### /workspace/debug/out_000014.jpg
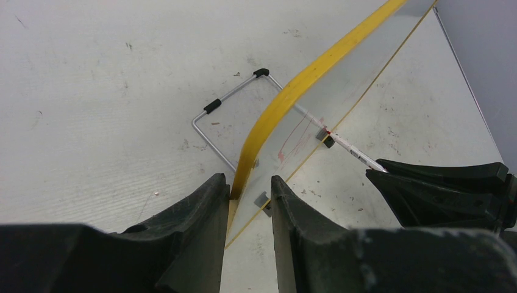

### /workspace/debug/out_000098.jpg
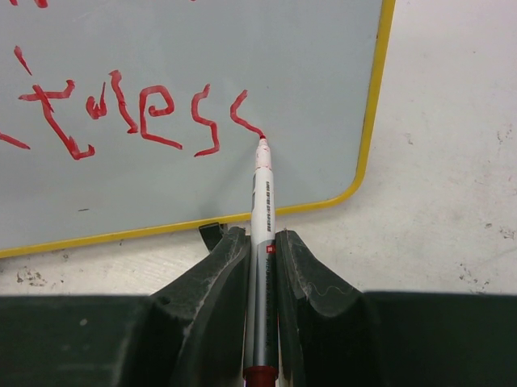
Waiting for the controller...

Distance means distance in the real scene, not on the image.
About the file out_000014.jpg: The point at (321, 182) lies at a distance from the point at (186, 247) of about 14.9 inches.
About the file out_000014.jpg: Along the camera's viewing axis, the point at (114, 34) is 13.8 inches out.
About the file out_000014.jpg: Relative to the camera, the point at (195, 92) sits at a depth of 14.8 inches.
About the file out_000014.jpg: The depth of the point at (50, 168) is 11.2 inches.
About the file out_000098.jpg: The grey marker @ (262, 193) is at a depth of 6.1 inches.
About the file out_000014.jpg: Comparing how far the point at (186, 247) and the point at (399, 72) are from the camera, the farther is the point at (399, 72).
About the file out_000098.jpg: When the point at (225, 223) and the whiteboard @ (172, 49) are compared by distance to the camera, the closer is the whiteboard @ (172, 49).
